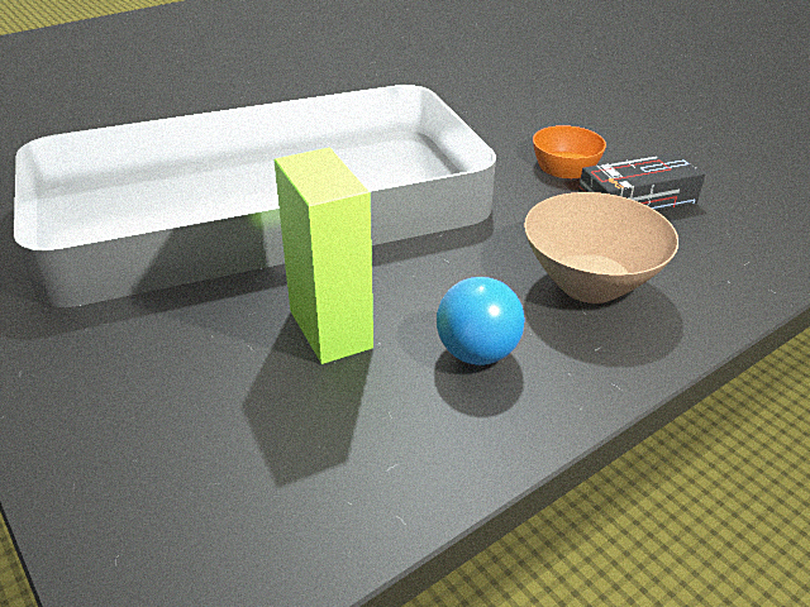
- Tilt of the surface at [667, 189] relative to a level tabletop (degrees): 90°
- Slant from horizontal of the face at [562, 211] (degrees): 63°
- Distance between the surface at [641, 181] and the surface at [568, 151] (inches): 5 inches
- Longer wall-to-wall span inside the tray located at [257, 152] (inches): 14 inches
